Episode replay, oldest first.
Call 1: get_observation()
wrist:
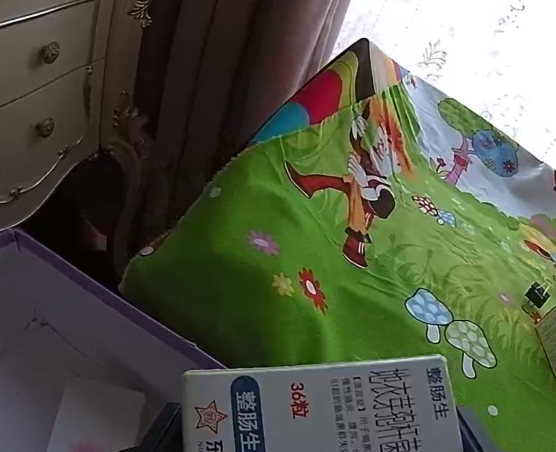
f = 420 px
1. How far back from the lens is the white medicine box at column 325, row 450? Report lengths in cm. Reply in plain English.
Somewhere near 8.1cm.
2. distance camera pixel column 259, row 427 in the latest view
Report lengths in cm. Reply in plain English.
It's about 8.3cm away.
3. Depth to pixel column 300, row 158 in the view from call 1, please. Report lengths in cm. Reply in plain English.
Somewhere near 38.0cm.
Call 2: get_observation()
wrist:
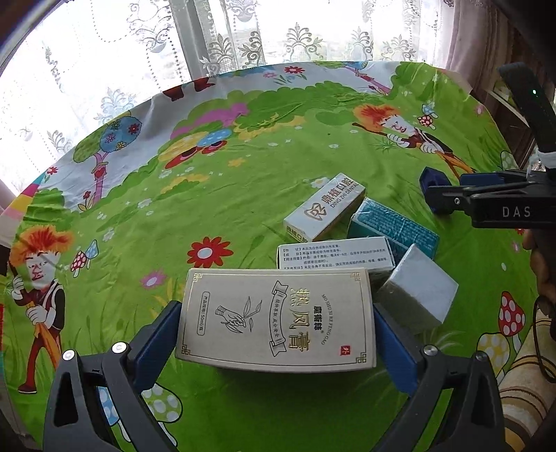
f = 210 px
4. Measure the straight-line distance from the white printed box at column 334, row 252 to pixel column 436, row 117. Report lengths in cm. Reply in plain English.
It's about 37.0cm.
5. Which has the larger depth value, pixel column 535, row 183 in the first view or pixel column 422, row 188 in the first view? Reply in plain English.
It would be pixel column 535, row 183 in the first view.
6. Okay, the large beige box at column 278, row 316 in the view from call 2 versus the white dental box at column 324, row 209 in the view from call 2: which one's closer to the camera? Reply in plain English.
The closer one is the large beige box.
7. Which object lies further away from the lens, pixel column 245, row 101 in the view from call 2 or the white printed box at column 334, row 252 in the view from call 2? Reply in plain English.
Pixel column 245, row 101 in the view from call 2 sits farther back.
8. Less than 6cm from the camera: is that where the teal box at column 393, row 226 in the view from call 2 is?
no
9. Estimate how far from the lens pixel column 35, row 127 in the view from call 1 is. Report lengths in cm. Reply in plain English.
It's about 49.0cm away.
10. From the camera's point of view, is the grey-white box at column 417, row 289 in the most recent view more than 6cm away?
yes
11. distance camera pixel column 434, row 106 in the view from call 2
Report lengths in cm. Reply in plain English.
Somewhere near 26.0cm.
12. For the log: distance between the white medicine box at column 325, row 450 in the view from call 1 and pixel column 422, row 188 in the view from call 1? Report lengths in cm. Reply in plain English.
Just about 48.5cm.
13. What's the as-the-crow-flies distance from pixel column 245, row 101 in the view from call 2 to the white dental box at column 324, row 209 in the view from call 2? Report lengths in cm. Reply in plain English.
I get 29.4cm.
